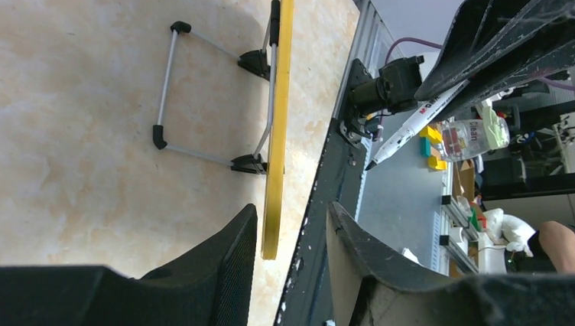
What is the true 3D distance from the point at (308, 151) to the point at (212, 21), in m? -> About 0.237 m, straight-line.
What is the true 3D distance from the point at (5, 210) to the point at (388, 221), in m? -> About 0.613 m, straight-line.
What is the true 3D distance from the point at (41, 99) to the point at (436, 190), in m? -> About 0.913 m, straight-line.
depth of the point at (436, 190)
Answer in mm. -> Roughly 926 mm from the viewpoint.
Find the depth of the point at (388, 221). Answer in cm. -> Roughly 68.5 cm from the viewpoint.
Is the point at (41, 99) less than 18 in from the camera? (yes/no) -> yes
